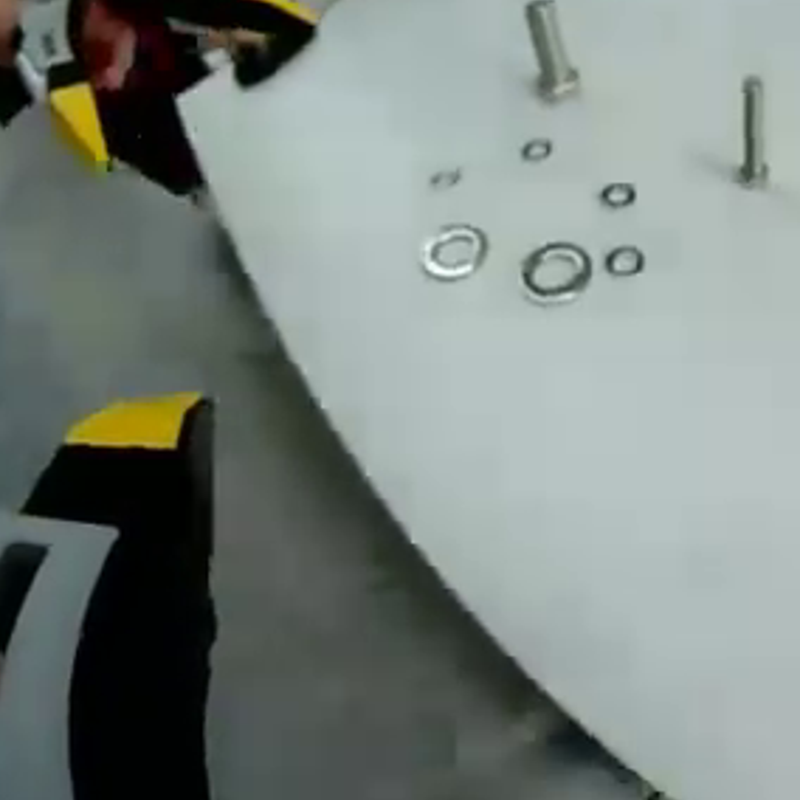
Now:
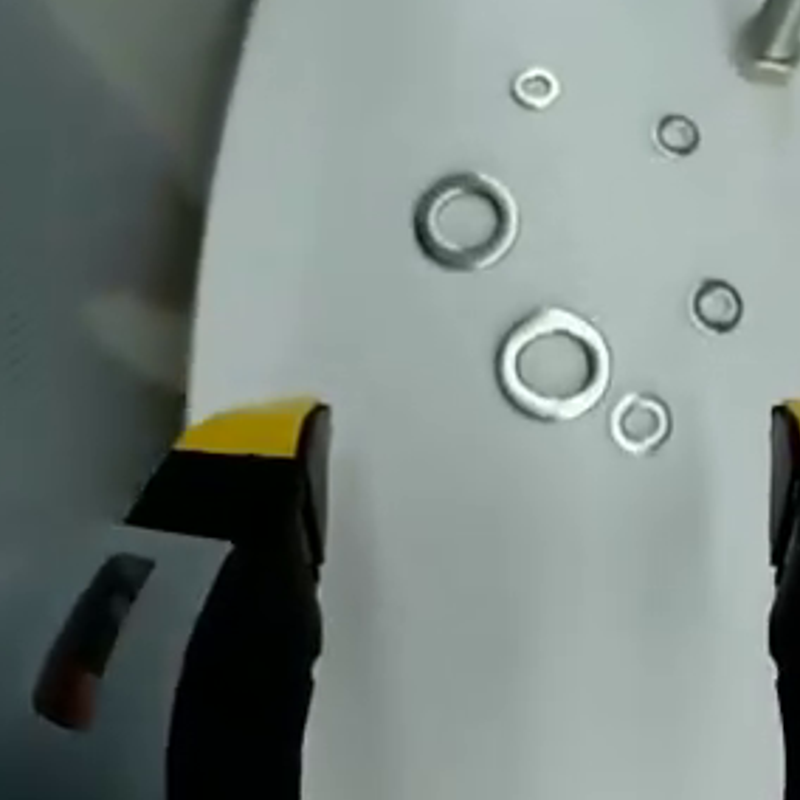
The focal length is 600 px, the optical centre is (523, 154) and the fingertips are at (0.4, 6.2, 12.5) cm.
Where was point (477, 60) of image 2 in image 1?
[400, 188]
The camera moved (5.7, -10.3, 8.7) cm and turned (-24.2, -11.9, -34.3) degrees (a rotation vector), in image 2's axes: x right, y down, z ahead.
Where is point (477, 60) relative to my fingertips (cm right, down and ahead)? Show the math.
In image 1: (400, 188)
Lens distortion: small
With the camera's turn undone = (400, 188) rotated by (24.2, 11.9, 34.3) degrees = (597, -104)
Disparity in y = -104 - 60 = -164 px
Pixels from centre = -104 - 154 = -258 px
Depth = (focal length · move down - pixels from centre · move ahead) / disparity = (600 · (-10.3) - (-258) · 8.7) / (-164) = (-6180 - (-2244.6)) / (-164) = -3935.4 / (-164) = 24.0 cm
Right of the camera = (x - centre x) · depth / focal length = (477 - 523) · 24.0 / 600 = -1.8 cm
Down from the camera = (y - centre y) · depth / focal length = (60 - 154) · 24.0 / 600 = -3.8 cm
Offset = (right, down, depth) - fingertips = (-1.8, -3.8, 24.0) - (0.4, 6.2, 12.5) = (-2.2, -10.0, 11.5) cm
Between the fingers? no
